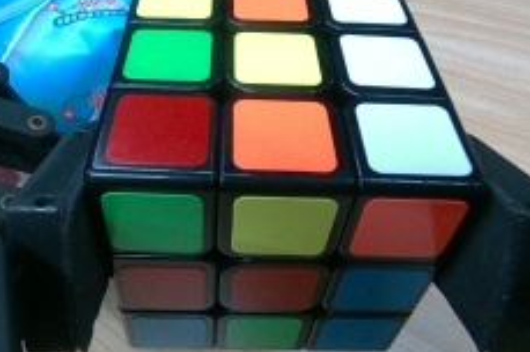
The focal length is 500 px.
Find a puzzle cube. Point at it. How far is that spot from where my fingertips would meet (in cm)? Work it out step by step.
Where the fingertips would meet: pixel (253, 172), depth ≈ 11.2 cm
Puzzle cube: pixel (285, 170), depth ≈ 7.3 cm
Forward = object depth − fingertip depth = 7.3 − 11.2 = -3.9 cm
Right of the fingertips ≈ 0.2 cm
Down from the fingertips ≈ -0.3 cm
Straight-line distance = √(forward² + right² + down²) = √((-3.9)² + 0.2² + (-0.3)²) = 3.9 cm
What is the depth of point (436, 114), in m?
0.082
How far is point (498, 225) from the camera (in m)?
0.073
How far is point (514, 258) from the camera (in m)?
0.070
